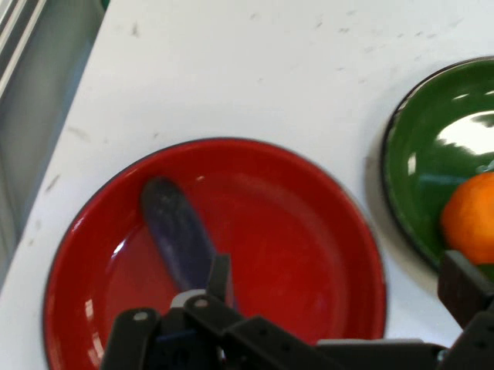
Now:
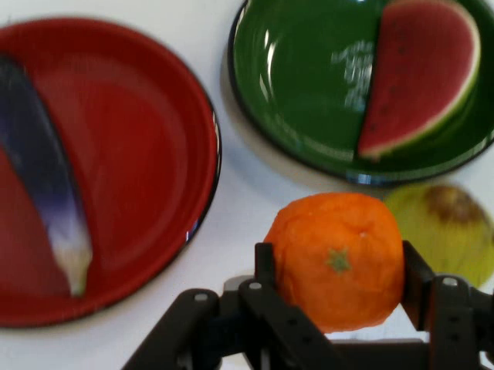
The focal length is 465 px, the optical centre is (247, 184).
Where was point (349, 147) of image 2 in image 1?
out of view
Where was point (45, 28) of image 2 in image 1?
[200, 151]
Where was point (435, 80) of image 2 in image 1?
out of view
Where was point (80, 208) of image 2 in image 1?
hidden
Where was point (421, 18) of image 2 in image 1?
out of view
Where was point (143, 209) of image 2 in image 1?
[303, 334]
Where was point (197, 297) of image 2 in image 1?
on the gripper
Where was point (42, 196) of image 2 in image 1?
hidden
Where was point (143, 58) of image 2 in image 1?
[293, 177]
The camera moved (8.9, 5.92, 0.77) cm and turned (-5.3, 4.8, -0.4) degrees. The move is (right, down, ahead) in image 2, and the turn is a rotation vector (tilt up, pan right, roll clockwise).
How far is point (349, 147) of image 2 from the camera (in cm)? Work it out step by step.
Match in image 1: out of view, so can't triangulate
Depth by eye ≈ 36.5 cm
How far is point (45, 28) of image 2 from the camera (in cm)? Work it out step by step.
Match in image 1: (200, 151)
Lens distortion: small
Corrected for the turn = (200, 151) rotated by (5.3, -4.8, 0.4) degrees = (160, 106)
Disparity in x = 160 - 45 = 115 px
Pixels from centre = 160 - 247 = -87 px
Depth = (focal length * move right - pixels from centre * move ahead) / disparity = (465 * 8.9 - (-87) * 0.77) / 115 = (4138.5 - (-66.99)) / 115 = 4205.49 / 115 = 36.6 cm
